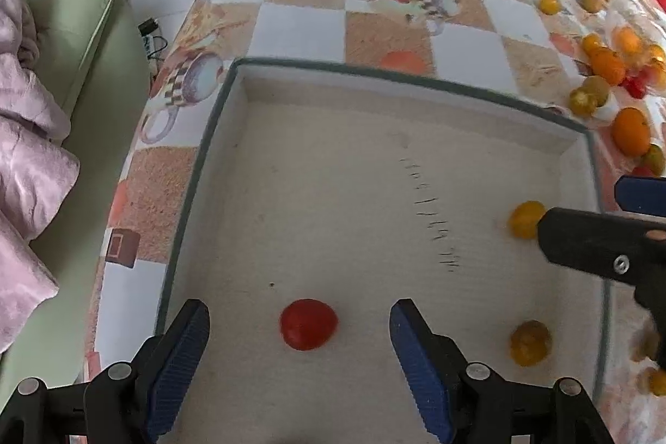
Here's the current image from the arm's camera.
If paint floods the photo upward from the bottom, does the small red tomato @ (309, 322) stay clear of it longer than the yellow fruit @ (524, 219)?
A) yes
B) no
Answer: B
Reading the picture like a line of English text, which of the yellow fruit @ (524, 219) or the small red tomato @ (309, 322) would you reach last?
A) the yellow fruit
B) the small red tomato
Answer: A
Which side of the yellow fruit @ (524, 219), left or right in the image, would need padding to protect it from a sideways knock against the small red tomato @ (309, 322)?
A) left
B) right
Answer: A
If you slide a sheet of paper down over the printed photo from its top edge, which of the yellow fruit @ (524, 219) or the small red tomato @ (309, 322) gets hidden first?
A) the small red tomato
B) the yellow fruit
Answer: B
